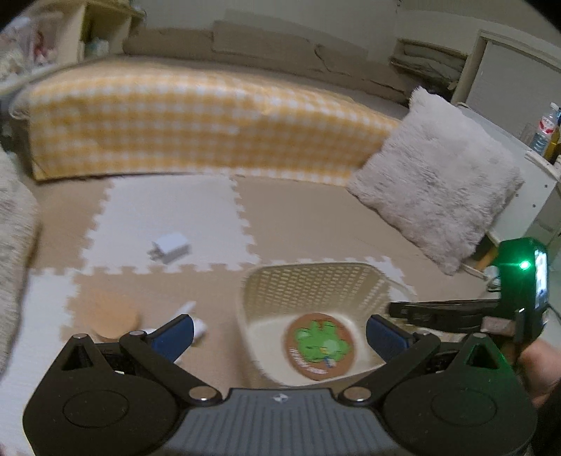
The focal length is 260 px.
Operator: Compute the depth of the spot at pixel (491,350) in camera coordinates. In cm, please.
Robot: It's 6.9 cm away.
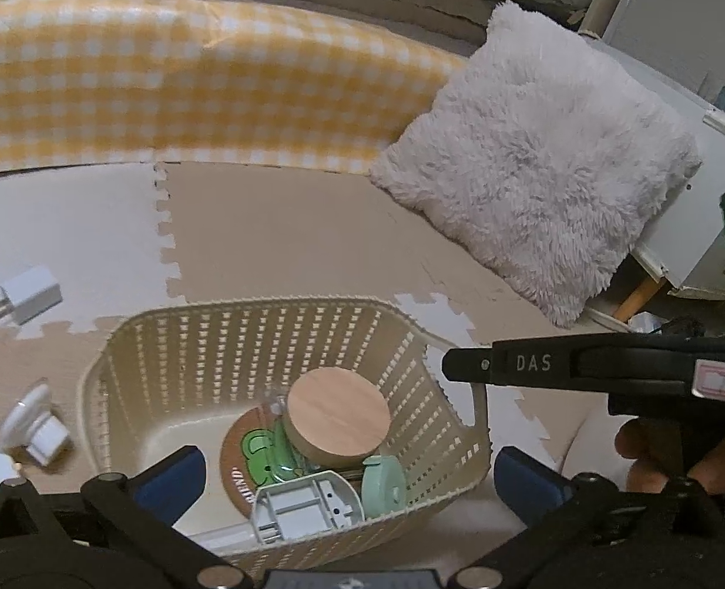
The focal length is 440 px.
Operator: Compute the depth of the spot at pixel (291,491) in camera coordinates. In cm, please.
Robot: It's 23.9 cm away.
